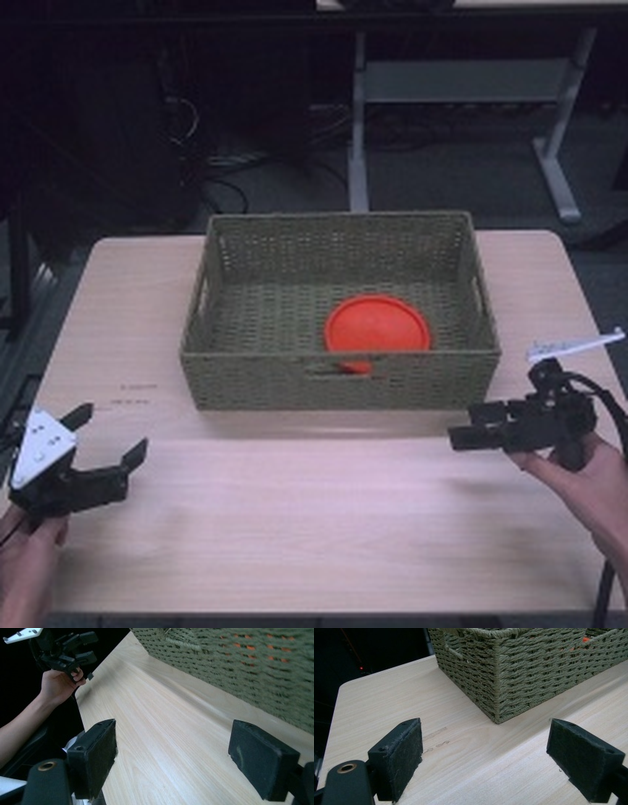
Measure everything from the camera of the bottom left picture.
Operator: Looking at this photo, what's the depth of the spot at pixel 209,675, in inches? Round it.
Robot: 9 inches
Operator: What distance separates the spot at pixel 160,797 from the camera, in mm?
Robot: 205 millimetres
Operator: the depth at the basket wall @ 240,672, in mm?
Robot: 165 millimetres
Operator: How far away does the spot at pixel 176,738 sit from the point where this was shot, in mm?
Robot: 236 millimetres
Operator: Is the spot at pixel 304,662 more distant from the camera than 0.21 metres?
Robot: No
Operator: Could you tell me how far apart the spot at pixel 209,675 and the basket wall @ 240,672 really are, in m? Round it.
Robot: 0.06 metres
